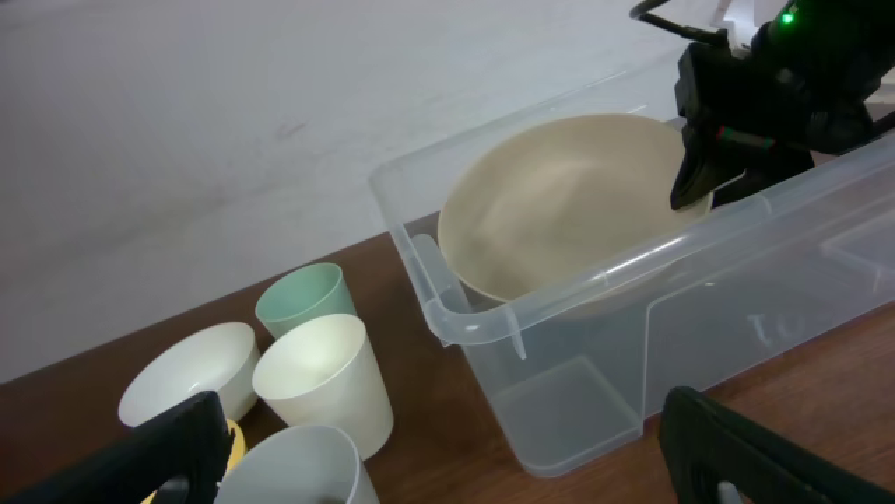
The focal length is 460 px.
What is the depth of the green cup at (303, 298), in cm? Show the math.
True span ≈ 8.2 cm
Endpoints: (255, 313), (346, 285)
Span in pixels = sqrt((346 - 255)^2 + (313 - 285)^2) = 95 px
Depth = focal length * true span / span in pixels = 460 * 8.2 / 95 = 39.7 cm
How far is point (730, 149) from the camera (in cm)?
25.5
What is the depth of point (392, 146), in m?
0.591
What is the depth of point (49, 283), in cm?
55.5
